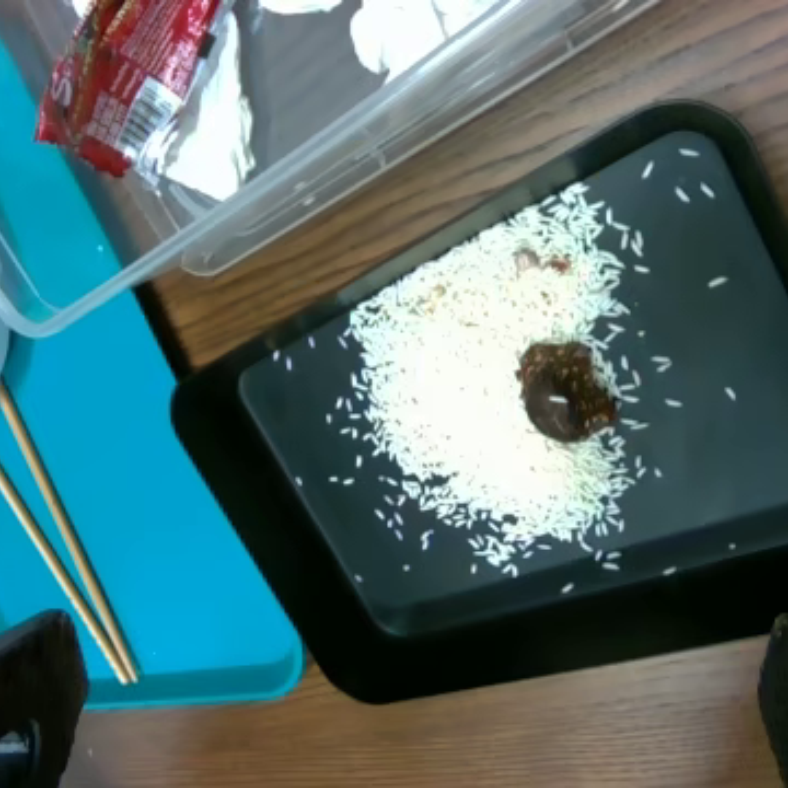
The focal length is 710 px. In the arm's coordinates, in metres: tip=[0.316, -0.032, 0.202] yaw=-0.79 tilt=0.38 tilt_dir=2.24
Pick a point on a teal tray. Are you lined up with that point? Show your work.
Teal tray: pixel (213, 638)
Spot straight below the gripper: (620, 293)
Offset right in the image ≈ -0.223 m
Offset up in the image ≈ -0.245 m
Image right, in the arm's axes = (cos(yaw), sin(yaw)) = (cos(-0.79), sin(-0.79)) = (0.704, -0.710)
Image up, in the arm's axes = (-sin(yaw), cos(yaw)) = (0.710, 0.704)
Move = offset right × image right + offset up × image up = -0.223 × (0.704, -0.710) + (-0.245) × (0.710, 0.704) = (-0.331, -0.014) m
New position = tip + move = (0.316, -0.032) + (-0.331, -0.014) = (-0.015, -0.046) m
Distance to move = √((-0.331)² + (-0.014)²) = 0.331 m
Lined up (within 0.02 m)? 0.331 ≥ 0.02, so no
